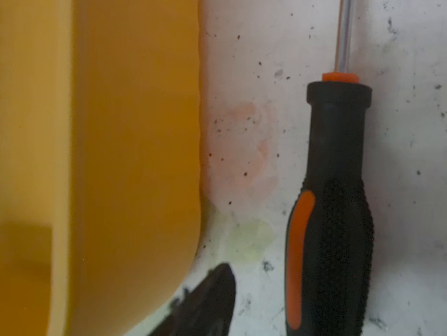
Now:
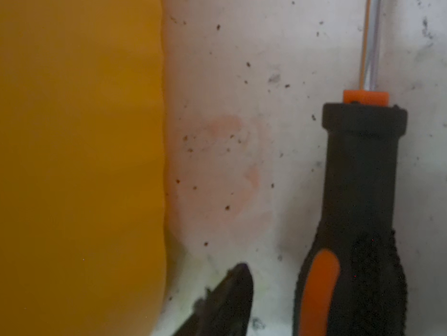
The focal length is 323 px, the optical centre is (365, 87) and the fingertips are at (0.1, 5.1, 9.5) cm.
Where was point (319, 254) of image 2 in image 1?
[301, 197]
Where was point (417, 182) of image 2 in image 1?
[387, 148]
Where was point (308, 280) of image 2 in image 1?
[293, 219]
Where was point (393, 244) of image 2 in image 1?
[361, 191]
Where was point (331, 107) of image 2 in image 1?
[312, 86]
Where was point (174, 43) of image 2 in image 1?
[208, 50]
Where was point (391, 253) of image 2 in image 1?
[358, 196]
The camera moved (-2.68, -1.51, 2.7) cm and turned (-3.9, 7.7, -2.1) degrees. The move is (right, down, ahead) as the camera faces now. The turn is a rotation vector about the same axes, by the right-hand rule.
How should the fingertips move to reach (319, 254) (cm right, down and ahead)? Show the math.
In image 1: (301, 197)
Lens distortion: small
With the camera's turn undone = (301, 197) rotated by (3.9, -7.7, 2.1) degrees = (252, 173)
Parallax in y = 173 - 254 = -81 px
Pixels from centre = 173 - 87 = 86 px
Depth = (focal length * move down - pixels from centre * move ahead) / parallax = (323 * (-1.51) - 86 * 2.7) / (-81) = (-487.73 - 232.2) / (-81) = -719.93 / (-81) = 8.9 cm
Right of the camera: about -1.3 cm
Down from the camera: about 4.3 cm
Offset = (right, down, depth) - fingertips = (-1.3, 4.3, 8.9) - (0.1, 5.1, 9.5) = (-1.4, -0.8, -0.6) cm
Between the fingers? yes
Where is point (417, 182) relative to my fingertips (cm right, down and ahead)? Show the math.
In image 1: (387, 148)
Lens distortion: small
With the camera's turn undone = (387, 148) rotated by (3.9, -7.7, 2.1) degrees = (342, 125)
Parallax in x = 342 - 417 = -75 px
Pixels from centre = 342 - 365 = -23 px
Depth = (focal length * move right - pixels from centre * move ahead) / parallax = (323 * (-2.68) - (-23) * 2.7) / (-75) = (-865.64 - (-62.1)) / (-75) = -803.54 / (-75) = 10.7 cm
Right of the camera: about 1.7 cm
Down from the camera: about 2.9 cm
Offset = (right, down, depth) - fingertips = (1.7, 2.9, 10.7) - (0.1, 5.1, 9.5) = (1.6, -2.2, 1.2) cm
Between the fingers? no
